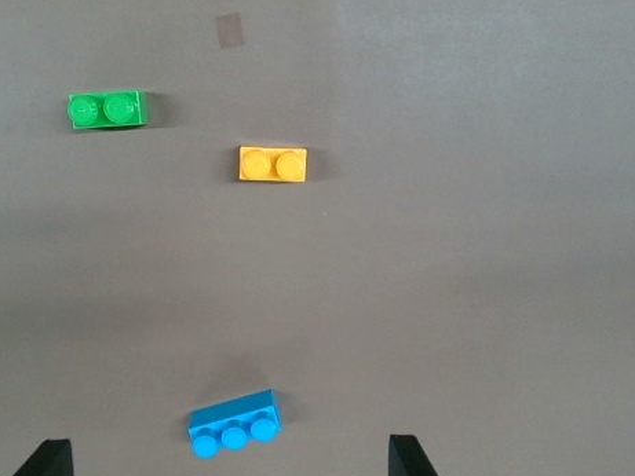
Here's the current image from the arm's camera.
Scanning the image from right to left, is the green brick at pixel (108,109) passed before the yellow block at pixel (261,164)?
No
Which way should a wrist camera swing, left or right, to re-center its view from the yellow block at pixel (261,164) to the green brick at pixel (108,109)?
Left
